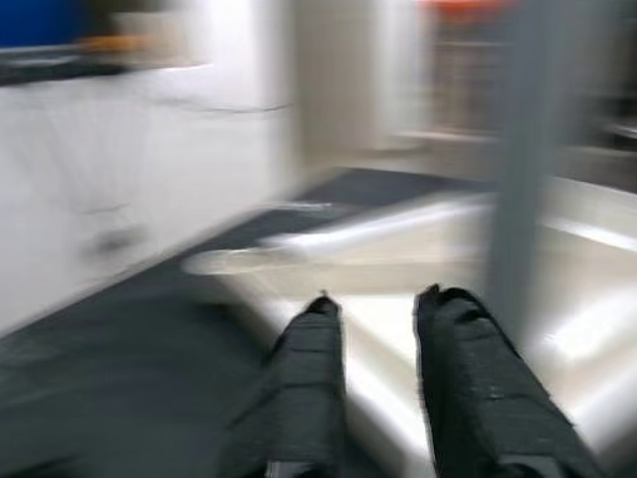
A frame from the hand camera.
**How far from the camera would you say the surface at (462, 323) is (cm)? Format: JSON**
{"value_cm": 7.9}

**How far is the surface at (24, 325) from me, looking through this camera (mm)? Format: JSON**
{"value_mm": 454}

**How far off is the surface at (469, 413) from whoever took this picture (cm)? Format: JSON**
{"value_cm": 6.3}

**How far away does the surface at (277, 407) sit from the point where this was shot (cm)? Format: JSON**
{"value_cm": 6.5}

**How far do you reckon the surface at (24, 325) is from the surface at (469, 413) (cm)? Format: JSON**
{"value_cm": 48.5}

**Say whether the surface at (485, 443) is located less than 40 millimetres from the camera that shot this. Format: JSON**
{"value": false}

